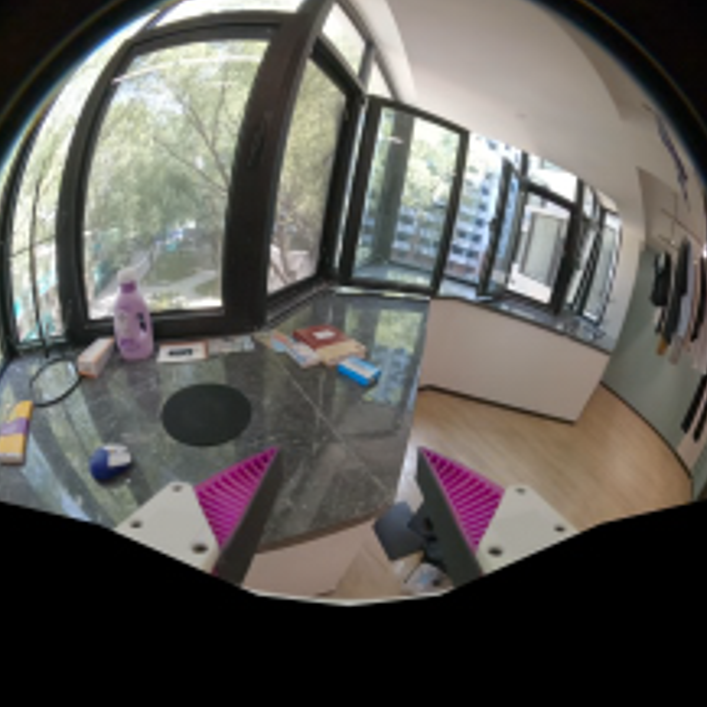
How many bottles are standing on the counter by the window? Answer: Just one
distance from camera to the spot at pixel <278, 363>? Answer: ~81.2 cm
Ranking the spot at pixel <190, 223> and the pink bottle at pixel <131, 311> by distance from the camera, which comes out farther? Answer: the spot at pixel <190, 223>
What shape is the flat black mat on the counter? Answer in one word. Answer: Round
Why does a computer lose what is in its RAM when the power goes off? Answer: Ordinary RAM needs constant power to hold its data, so the contents vanish when the power stops.
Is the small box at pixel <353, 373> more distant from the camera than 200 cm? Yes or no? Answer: no
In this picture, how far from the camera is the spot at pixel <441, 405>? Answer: ~231.1 cm
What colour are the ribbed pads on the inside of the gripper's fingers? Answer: Bright pink or magenta
